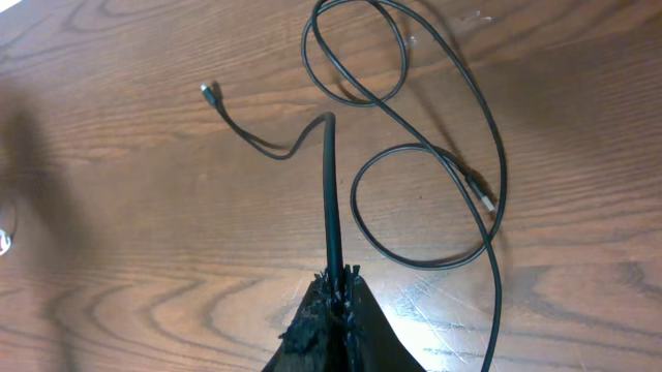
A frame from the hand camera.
<question>closer to camera: the spot at [178, 75] or the spot at [525, 207]?</question>
<answer>The spot at [525, 207].</answer>
<question>closer to camera: the spot at [578, 240] or the spot at [136, 149]?</question>
<answer>The spot at [578, 240].</answer>
<question>closer to camera: the spot at [552, 224] or the spot at [324, 75]?</question>
<answer>The spot at [552, 224].</answer>
<question>How far is the spot at [414, 83] from where the picture was taken? No need to be exact.</question>
<answer>33 centimetres.</answer>
<question>Checking: how far is the spot at [136, 149] from the spot at [414, 83]? No need to be exact.</question>
<answer>38 centimetres.</answer>
<question>The spot at [552, 224] to the spot at [578, 240], how far? No need to be exact.</question>
<answer>2 centimetres.</answer>
<question>Estimate how far the spot at [324, 75] lies from the spot at [178, 75] in the physical scene. No need to be exact.</question>
<answer>22 centimetres.</answer>
